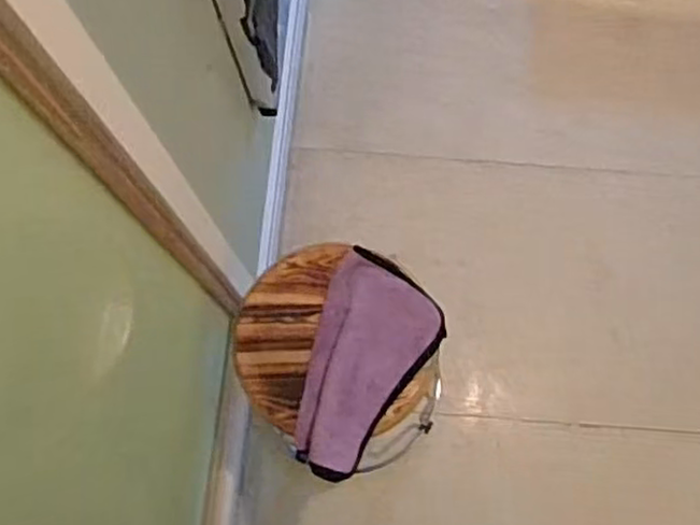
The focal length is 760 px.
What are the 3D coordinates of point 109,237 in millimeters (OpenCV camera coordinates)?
(-299, -31, 969)

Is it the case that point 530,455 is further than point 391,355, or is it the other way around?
point 530,455

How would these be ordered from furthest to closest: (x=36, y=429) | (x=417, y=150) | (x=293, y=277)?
1. (x=417, y=150)
2. (x=293, y=277)
3. (x=36, y=429)

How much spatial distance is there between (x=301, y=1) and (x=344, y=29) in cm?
10.2

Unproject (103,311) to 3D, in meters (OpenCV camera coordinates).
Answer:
(-0.307, 0.062, 0.972)

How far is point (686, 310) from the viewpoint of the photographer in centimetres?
133.7

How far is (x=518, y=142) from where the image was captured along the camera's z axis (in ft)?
4.756

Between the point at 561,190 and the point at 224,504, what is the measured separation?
834 millimetres

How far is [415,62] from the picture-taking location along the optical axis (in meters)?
1.546

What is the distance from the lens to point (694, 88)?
4.515ft

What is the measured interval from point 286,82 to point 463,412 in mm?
717

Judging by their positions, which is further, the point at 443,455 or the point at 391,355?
the point at 443,455

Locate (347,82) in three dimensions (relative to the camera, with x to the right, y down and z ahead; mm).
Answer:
(-3, -365, 1546)

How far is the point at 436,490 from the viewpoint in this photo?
4.387ft

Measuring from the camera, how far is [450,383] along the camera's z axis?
1.362 meters

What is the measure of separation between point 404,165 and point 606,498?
2.395 feet

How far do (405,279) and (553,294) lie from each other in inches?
19.69

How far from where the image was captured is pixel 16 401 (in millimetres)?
885

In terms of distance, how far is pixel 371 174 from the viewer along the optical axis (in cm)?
150.3

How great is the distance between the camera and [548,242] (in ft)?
4.679

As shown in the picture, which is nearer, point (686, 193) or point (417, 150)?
point (686, 193)

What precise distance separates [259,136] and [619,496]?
898 mm

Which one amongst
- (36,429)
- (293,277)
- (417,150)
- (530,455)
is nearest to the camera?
(36,429)
